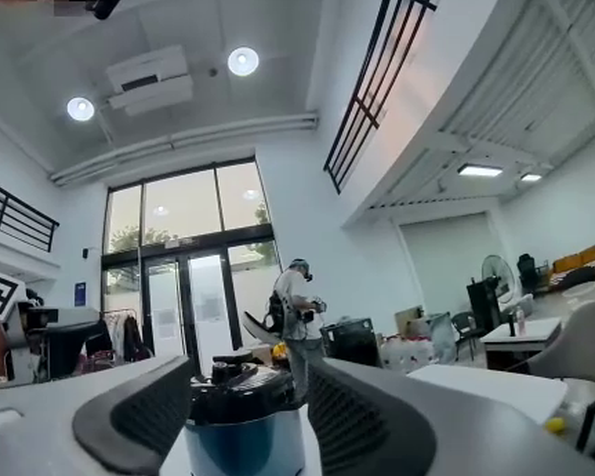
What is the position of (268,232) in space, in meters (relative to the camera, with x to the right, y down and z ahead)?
(-0.535, -0.107, 3.888)

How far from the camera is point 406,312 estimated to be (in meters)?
3.43

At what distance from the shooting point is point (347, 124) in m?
3.29

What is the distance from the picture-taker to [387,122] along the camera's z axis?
223.3 cm

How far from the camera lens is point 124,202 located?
3.70 m

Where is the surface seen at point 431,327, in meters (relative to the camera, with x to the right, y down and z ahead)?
(2.083, 1.279, 2.876)

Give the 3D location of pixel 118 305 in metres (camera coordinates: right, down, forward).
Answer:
(-3.349, 1.263, 2.875)

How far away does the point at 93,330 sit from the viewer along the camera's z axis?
184 millimetres

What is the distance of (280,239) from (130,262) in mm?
2997

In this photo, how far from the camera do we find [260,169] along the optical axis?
418.7cm

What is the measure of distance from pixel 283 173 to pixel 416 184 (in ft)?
8.00

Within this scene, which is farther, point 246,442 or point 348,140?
point 348,140

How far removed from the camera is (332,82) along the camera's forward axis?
3436 millimetres

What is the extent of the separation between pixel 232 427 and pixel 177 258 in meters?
3.86

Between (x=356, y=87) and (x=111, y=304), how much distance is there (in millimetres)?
5580

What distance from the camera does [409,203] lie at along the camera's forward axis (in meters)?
4.28

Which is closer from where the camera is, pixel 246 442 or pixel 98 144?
pixel 246 442

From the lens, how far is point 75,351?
16.1 centimetres

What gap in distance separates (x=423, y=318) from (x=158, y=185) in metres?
5.85

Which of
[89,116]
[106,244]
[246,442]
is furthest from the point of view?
[106,244]

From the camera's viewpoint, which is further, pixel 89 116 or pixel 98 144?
pixel 98 144

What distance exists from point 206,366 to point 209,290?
1336mm

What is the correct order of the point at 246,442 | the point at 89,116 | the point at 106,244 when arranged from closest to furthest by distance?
the point at 246,442 → the point at 89,116 → the point at 106,244
